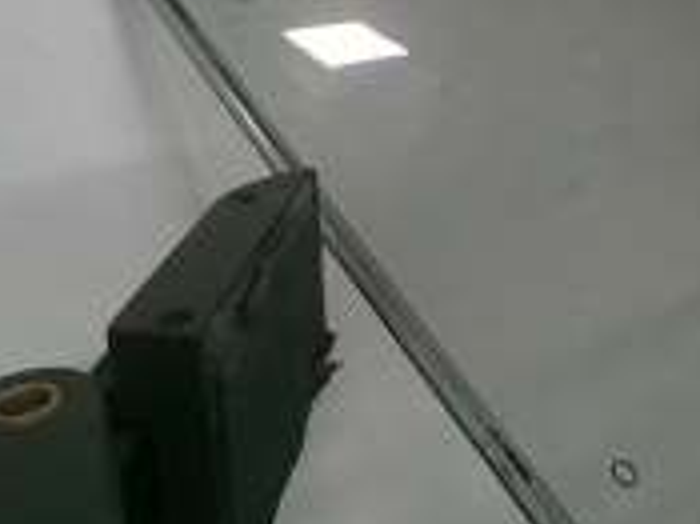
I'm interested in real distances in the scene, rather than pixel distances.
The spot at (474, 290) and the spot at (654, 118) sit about 7.2 centimetres from each other.
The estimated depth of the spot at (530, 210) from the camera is 15.0 centimetres.
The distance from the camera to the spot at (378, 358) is 12.6 centimetres.
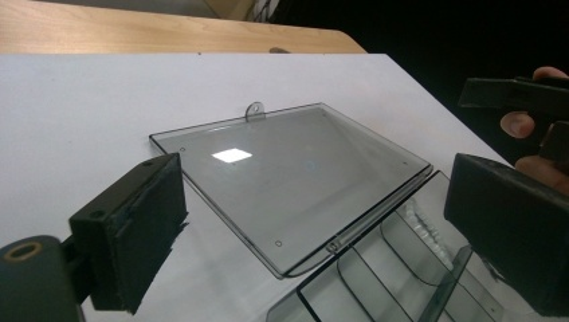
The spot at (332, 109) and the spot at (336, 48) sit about 23.9 centimetres from each other.
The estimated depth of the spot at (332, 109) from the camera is 31.9 centimetres.
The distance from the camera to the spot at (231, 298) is 14.7 centimetres.
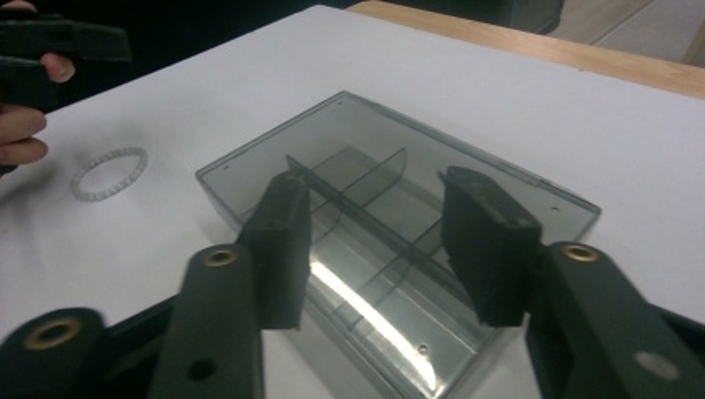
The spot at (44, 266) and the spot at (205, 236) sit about 11.4 centimetres from each other.
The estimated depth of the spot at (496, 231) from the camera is 7.7 centimetres.
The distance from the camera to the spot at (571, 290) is 6.1 centimetres.
